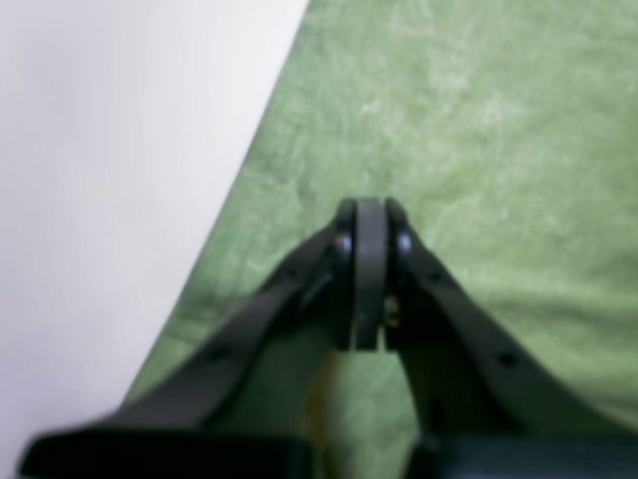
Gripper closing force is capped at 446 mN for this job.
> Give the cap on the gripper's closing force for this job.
The closing force is capped at 446 mN.
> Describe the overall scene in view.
A dark gripper reaches in from the bottom of the view over a piece of green fabric. The fabric covers most of the view and lies on a plain, pale surface that shows at the left. The gripper looks blurry.
> For this image, determine the depth of point (23, 417).
6 inches
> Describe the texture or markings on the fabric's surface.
Mottled, with faint creases
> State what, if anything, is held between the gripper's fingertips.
Nothing clearly visible
